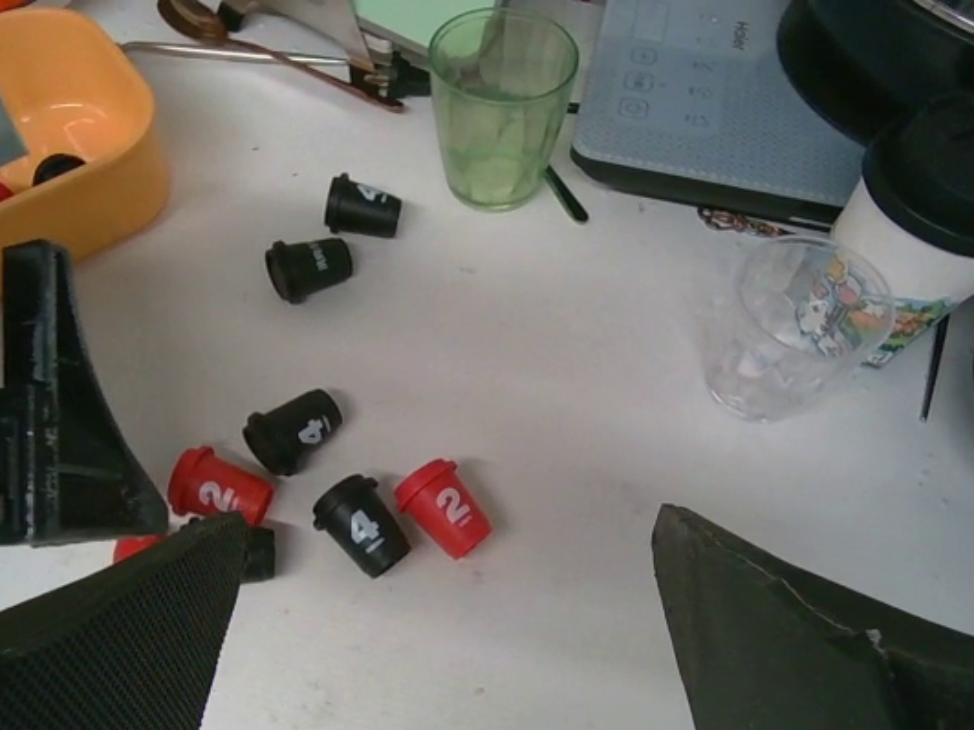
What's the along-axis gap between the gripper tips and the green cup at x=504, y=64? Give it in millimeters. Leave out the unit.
370
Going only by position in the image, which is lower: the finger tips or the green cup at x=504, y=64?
The finger tips.
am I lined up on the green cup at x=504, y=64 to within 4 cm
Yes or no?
No.
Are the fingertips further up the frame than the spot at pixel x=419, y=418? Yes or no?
No.
